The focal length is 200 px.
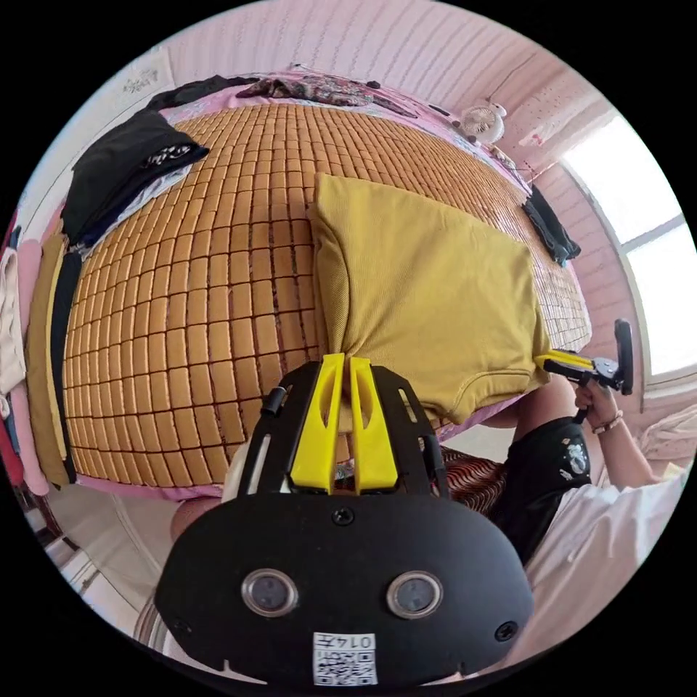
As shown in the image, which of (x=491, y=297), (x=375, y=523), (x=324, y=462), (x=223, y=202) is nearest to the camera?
(x=375, y=523)

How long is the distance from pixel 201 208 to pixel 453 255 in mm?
307

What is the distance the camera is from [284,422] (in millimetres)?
77

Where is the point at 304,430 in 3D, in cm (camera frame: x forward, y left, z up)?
(7.5, 1.9, -2.9)

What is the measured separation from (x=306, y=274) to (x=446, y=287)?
0.148m

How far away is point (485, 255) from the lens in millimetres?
237

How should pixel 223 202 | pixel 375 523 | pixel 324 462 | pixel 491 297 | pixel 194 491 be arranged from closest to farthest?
pixel 375 523 < pixel 324 462 < pixel 194 491 < pixel 223 202 < pixel 491 297

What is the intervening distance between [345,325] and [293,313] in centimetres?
5.2

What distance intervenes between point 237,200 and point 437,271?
0.247 meters

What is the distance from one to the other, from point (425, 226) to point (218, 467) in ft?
1.038

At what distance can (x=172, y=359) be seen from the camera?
5.41 inches

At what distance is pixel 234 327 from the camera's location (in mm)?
159

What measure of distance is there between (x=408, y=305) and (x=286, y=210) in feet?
0.562

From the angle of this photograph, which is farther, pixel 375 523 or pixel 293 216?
pixel 293 216

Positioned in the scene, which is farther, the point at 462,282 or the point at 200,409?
the point at 462,282

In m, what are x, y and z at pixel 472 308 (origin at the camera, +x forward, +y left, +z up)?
(0.218, -0.145, 0.056)

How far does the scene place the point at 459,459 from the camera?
13.71 inches

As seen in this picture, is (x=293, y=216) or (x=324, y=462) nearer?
(x=324, y=462)

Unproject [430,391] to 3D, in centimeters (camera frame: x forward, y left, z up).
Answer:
(18.3, -7.4, -3.4)

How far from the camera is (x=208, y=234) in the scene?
159mm

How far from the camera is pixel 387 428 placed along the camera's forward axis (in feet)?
0.256

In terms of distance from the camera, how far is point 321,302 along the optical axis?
0.593 feet

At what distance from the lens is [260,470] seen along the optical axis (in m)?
0.060
